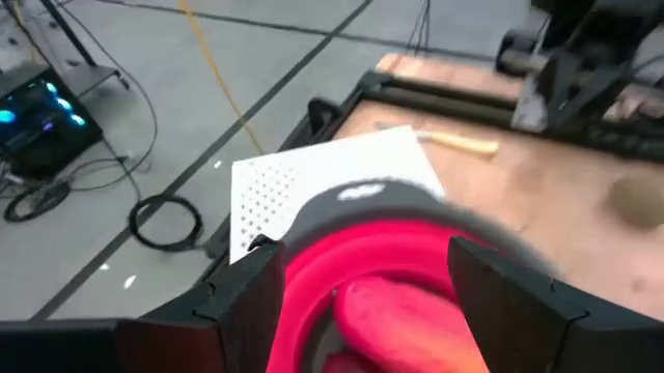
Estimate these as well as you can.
Compared with point (94,310), point (166,123) is farther from the lens by 0.84 metres.
Compared with point (626,37), point (316,25) is farther from the lens by 2.60 metres.
Compared with point (378,201), point (618,24) is farther from the lens by 0.07 metres.
The picture puts point (48,247) at a depth of 1.65 metres.
The estimated distance from point (48,247) to point (618,24) is 2.21 metres.
